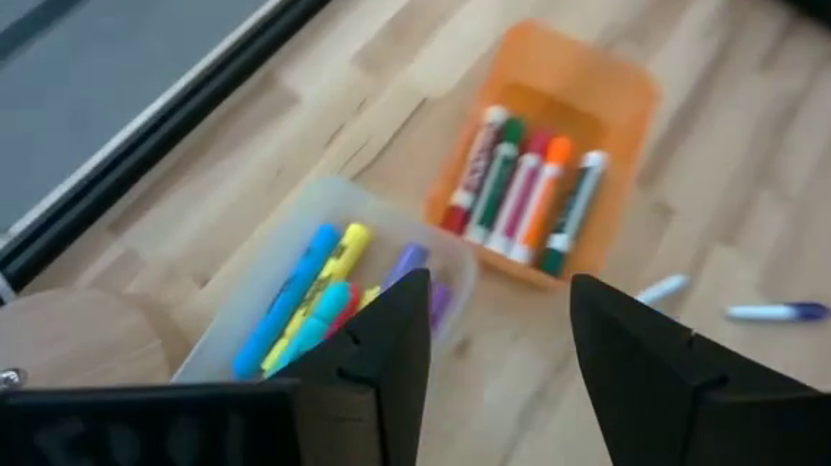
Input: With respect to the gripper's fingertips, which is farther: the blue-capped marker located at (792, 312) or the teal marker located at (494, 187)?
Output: blue-capped marker
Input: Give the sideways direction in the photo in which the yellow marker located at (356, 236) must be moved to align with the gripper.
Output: right
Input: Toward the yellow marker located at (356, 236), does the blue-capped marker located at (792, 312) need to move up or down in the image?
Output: up
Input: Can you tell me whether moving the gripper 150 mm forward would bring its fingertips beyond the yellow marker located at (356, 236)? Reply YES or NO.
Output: NO
